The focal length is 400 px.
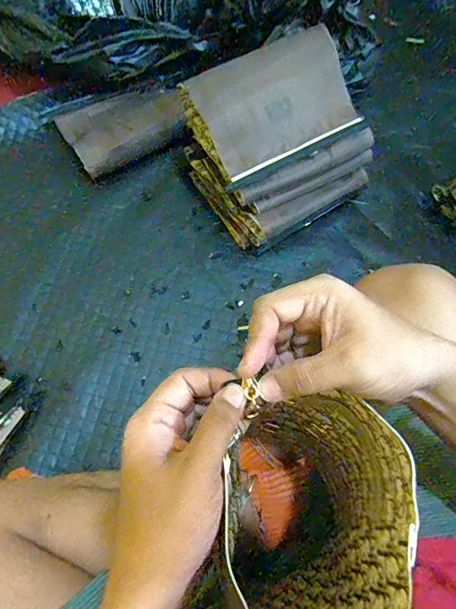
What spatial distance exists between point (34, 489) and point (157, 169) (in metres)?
0.570

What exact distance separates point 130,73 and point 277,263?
18.65 inches

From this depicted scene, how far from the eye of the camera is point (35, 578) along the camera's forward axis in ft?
1.068

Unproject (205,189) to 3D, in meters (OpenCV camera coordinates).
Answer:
(-0.041, -0.210, 0.729)

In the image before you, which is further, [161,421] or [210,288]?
[210,288]

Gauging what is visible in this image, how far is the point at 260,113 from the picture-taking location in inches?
23.32

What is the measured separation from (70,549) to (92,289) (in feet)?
1.364

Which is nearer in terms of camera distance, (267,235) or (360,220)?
(267,235)

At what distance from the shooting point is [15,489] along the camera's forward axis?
0.363 metres

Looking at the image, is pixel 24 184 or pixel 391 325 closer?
pixel 391 325

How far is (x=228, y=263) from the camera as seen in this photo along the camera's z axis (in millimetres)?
691

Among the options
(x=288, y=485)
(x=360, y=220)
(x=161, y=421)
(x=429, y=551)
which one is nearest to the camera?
(x=161, y=421)

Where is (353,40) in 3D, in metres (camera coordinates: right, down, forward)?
(0.261, -0.546, 0.826)

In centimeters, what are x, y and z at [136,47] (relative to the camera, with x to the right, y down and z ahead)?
(-17.2, -48.2, 74.7)

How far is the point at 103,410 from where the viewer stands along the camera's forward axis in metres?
0.578

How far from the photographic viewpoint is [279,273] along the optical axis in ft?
2.245

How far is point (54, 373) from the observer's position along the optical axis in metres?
0.597

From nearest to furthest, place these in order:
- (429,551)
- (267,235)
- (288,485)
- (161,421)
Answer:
(161,421), (429,551), (288,485), (267,235)

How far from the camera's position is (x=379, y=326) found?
24.2 cm

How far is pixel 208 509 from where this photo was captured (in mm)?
215

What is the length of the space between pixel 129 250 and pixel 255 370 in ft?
1.707

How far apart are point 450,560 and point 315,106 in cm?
59.2
